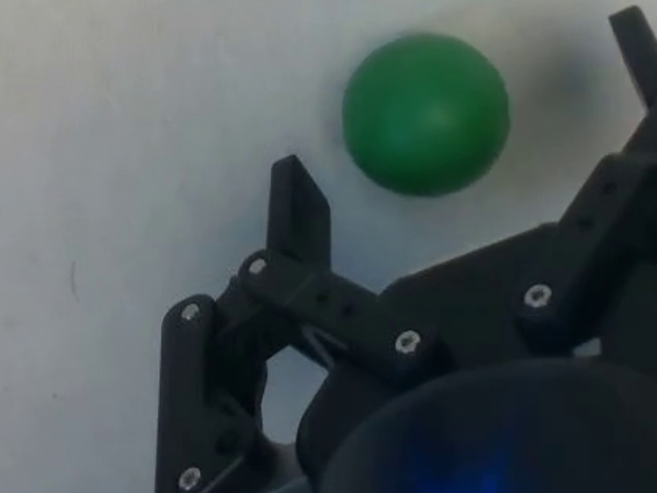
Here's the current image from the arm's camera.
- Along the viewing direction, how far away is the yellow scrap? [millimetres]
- no yellow scrap visible
